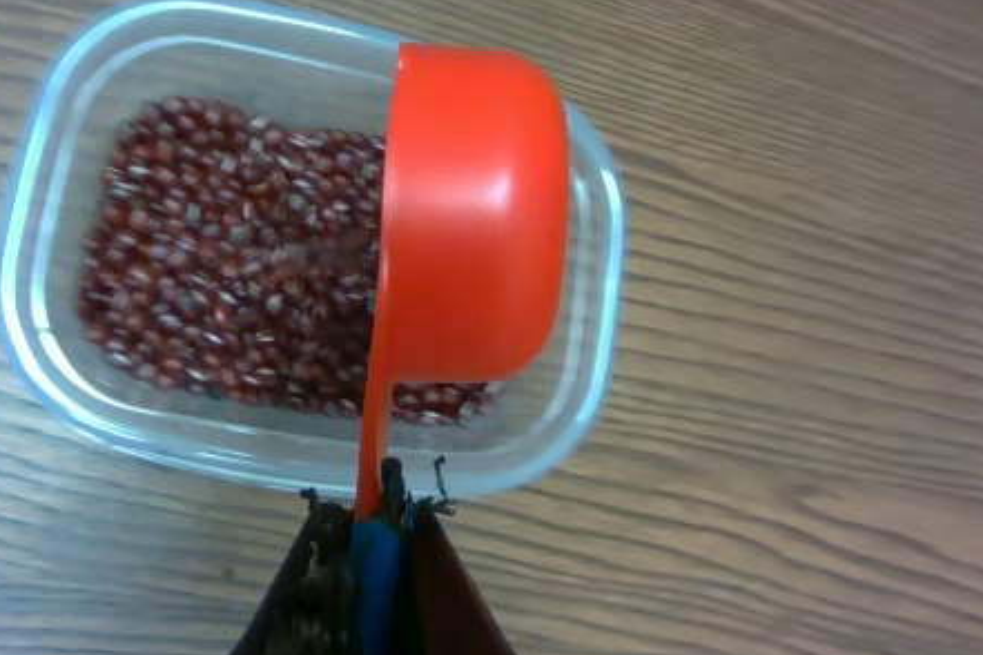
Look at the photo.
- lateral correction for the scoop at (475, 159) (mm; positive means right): +12
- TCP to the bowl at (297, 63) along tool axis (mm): 130
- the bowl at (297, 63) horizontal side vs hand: left
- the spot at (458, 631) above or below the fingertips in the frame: below
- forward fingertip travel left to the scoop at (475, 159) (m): 0.036
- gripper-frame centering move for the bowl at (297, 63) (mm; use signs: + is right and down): [-27, -43]
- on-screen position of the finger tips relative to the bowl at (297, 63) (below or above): below
